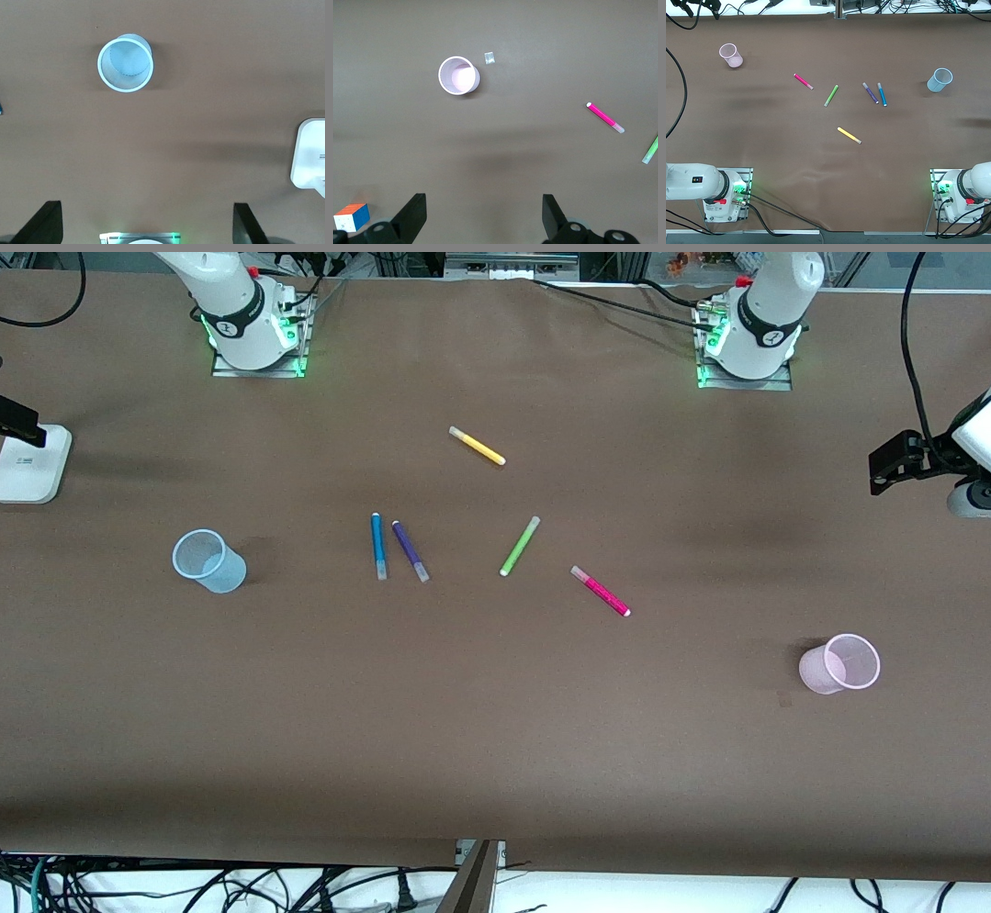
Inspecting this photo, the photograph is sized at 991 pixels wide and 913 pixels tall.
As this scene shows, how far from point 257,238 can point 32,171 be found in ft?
2.09

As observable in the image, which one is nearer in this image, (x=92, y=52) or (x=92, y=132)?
(x=92, y=52)

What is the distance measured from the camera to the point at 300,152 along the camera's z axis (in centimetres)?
62.7

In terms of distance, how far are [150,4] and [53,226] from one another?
18.28 inches

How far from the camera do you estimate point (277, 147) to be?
2.100ft

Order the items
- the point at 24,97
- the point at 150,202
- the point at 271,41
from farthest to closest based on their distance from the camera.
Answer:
the point at 150,202 > the point at 24,97 > the point at 271,41

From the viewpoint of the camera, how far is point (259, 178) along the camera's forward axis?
67.0 centimetres

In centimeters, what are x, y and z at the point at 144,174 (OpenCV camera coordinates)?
(-3.9, 11.7, 66.4)

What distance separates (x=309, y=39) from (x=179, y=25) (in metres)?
0.26

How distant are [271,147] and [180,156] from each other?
20.2 cm

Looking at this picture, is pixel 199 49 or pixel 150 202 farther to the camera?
pixel 150 202

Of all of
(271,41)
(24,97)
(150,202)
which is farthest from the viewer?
(150,202)

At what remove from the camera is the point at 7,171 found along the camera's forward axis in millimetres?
660

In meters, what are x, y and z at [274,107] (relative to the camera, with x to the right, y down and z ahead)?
(0.236, -0.031, 0.603)

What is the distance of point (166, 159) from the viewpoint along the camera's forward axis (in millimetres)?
649

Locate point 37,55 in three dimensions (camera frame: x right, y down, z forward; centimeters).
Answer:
(-24.2, -12.9, 56.0)

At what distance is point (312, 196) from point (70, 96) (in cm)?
59.6

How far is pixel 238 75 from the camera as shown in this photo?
57.6 cm

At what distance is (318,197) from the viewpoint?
0.69 meters

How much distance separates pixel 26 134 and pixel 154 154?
0.906 ft

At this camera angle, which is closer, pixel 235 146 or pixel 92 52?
pixel 92 52

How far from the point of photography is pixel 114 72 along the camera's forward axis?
543mm

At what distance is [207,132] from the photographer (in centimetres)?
62.5
